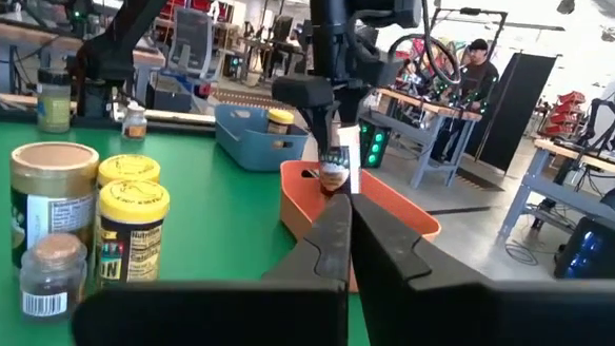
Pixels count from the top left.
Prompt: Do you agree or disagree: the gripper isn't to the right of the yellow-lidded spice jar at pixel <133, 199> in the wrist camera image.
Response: disagree

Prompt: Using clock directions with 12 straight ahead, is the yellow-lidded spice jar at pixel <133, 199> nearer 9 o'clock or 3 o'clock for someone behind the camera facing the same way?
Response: 9 o'clock

